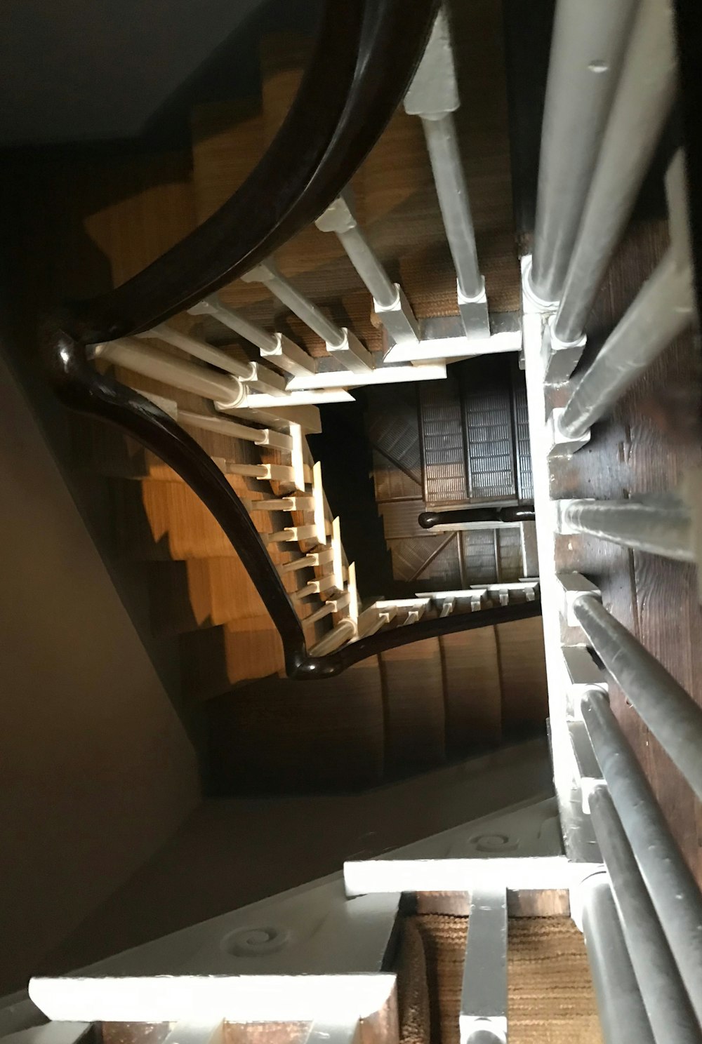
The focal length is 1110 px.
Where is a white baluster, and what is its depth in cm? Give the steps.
Location: (448, 170)
Endpoints: (439, 14), (477, 336)
Size in pixels = √((477 − 439)² + (336 − 14)²) = 324 px
Physical size ≈ 65.4 cm
Depth = focal length × physical size ÷ size in pixels = 1110 × 65.4 ÷ 324 = 224.1 cm
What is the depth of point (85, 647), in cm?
390.6
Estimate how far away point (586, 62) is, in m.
1.70
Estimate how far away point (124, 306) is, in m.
2.51
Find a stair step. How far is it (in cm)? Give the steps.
Location: (183, 522)
Endpoints: (116, 518), (310, 522)
Size in pixels = √((310 − 116)² + (522 − 518)²) = 194 px
Physical size ≈ 73.4 cm
Depth = focal length × physical size ÷ size in pixels = 1110 × 73.4 ÷ 194 = 420.0 cm
